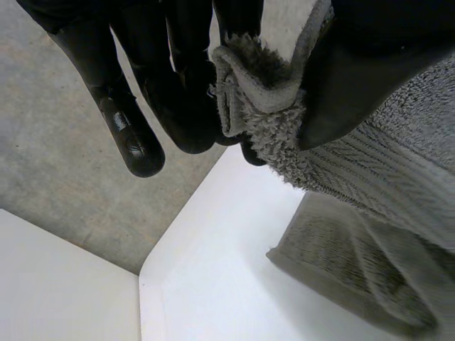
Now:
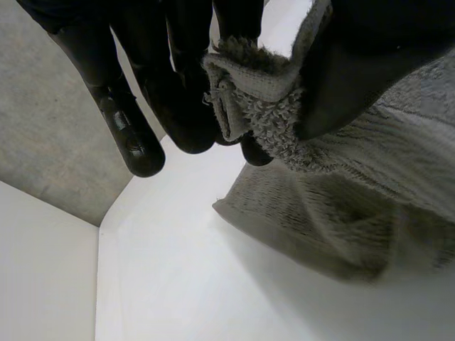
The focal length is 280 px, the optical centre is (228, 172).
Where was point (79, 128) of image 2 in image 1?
[121, 176]
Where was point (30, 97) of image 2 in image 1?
[78, 150]
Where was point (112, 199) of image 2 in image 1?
[151, 245]
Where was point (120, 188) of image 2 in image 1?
[159, 234]
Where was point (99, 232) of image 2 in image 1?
[139, 281]
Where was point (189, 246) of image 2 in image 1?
[250, 315]
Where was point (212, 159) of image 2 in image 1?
[262, 213]
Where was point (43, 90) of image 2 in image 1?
[90, 142]
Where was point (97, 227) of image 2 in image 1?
[137, 276]
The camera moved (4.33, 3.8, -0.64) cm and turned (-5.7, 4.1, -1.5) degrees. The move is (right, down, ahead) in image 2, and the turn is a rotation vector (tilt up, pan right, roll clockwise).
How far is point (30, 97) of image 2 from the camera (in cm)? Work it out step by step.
Match in image 1: (78, 150)
Lens distortion: small
With the camera's turn undone = (78, 150) rotated by (5.7, -4.1, 1.5) degrees = (50, 116)
Parallax in x = 50 - 30 = 20 px
Pixels from centre = 50 - 228 = -178 px
Depth = (focal length × move right - pixels from centre × move ahead) / parallax = (280 × 4.33 - (-178) × (-0.64)) / 20 = (1212.4 - 113.92) / 20 = 1098.48 / 20 = 54.9 cm
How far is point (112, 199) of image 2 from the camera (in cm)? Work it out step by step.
Match in image 1: (151, 245)
Lens distortion: small
With the camera's turn undone = (151, 245) rotated by (5.7, -4.1, 1.5) degrees = (129, 215)
Parallax in x = 129 - 112 = 17 px
Pixels from centre = 129 - 228 = -99 px
Depth = (focal length × move right - pixels from centre × move ahead) / parallax = (280 × 4.33 - (-99) × (-0.64)) / 17 = (1212.4 - 63.36) / 17 = 1149.04 / 17 = 67.6 cm
